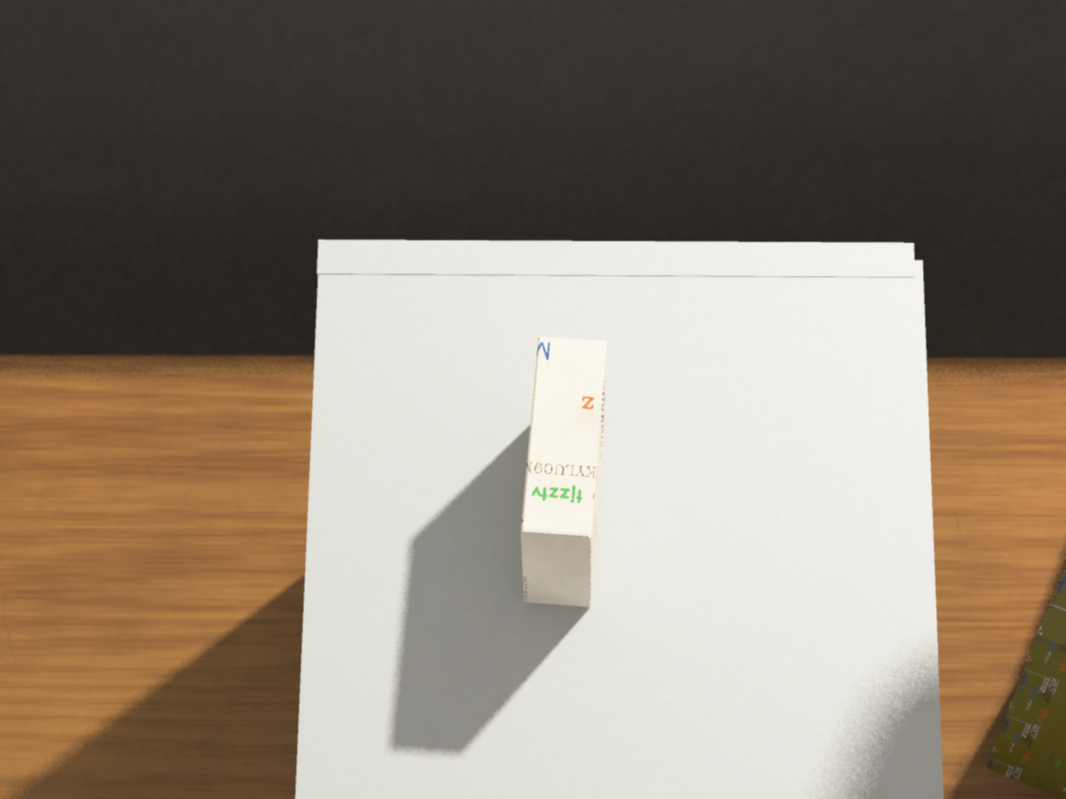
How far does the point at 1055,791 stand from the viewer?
1.613 metres

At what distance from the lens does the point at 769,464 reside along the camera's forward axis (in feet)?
4.378

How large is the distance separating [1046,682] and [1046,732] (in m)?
0.064

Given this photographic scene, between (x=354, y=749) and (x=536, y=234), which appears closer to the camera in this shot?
(x=354, y=749)

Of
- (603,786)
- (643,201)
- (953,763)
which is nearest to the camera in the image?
(603,786)

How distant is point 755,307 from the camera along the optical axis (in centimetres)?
136.3

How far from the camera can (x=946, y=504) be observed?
1685 millimetres

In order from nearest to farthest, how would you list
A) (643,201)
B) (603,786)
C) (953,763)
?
(603,786) < (953,763) < (643,201)

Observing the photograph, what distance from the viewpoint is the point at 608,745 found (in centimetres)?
128.7

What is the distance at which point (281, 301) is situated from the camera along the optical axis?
1.940 meters

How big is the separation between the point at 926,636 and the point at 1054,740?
10.75 inches

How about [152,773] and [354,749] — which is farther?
[152,773]

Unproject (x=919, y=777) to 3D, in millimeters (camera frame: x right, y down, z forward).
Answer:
(152, 149, 1280)

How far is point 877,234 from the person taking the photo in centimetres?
185.1

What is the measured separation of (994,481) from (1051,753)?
0.580 ft

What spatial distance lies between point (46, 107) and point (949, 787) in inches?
23.24

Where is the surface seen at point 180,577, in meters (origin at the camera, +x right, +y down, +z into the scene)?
(-0.181, 0.092, 1.674)

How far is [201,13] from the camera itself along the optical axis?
1.633 m

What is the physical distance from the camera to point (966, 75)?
1683 millimetres

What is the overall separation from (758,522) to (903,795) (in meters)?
0.127

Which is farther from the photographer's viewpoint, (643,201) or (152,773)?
(643,201)

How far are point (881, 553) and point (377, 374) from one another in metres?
0.222

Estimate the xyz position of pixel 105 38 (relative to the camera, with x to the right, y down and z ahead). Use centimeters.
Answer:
(-21.8, -18.4, 165.6)
